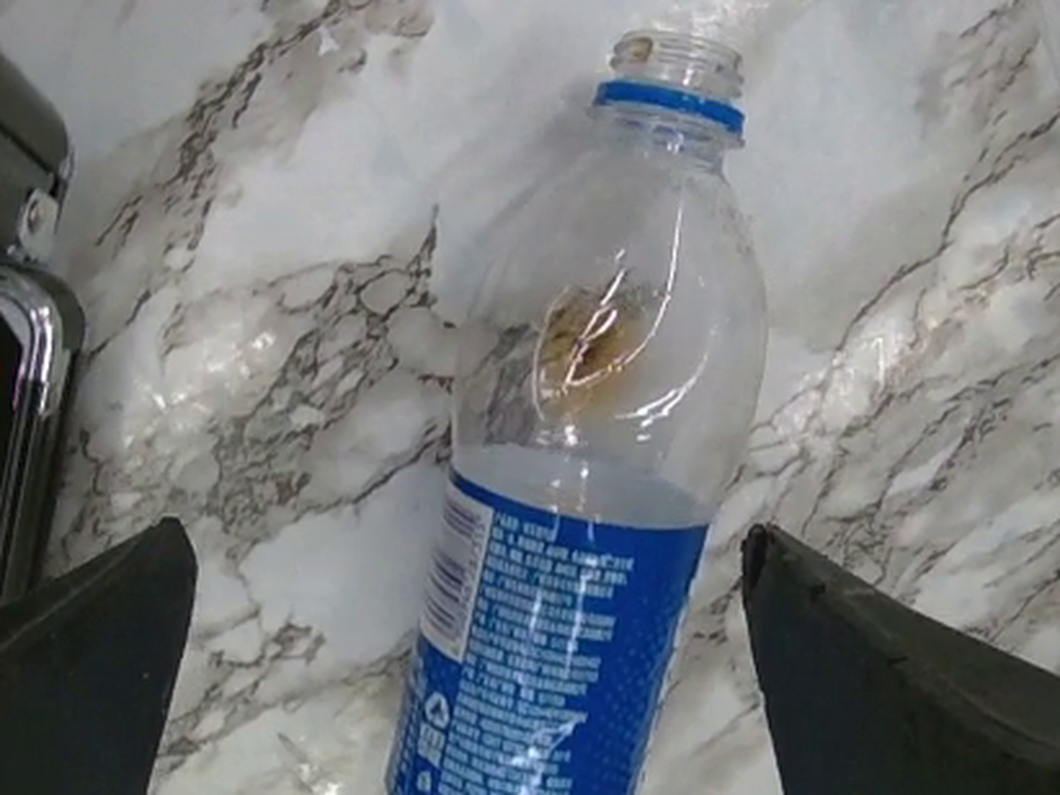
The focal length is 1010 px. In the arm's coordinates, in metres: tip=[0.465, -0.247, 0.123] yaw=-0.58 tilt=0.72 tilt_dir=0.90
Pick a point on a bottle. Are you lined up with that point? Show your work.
Bottle: pixel (568, 569)
Spot straight below the gripper: (456, 472)
Offset right in the image: about 0.020 m
Offset up in the image: about -0.017 m
Image right, in the arm's axes = (cos(yaw), sin(yaw)) = (cos(-0.58), sin(-0.58)) = (0.836, -0.548)
Image up, in the arm's axes = (-sin(yaw), cos(yaw)) = (0.548, 0.836)
Move = offset right * image right + offset up * image up = 0.020 * (0.836, -0.548) + (-0.017) * (0.548, 0.836) = (0.007, -0.025) m
Goal = tip + move = (0.465, -0.247) + (0.007, -0.025) = (0.472, -0.272) m
Length of the move = sqrt(0.007^2 + (-0.025)^2) = 0.026 m
Lined up (within 0.02 m)? 0.026 >= 0.02, so no
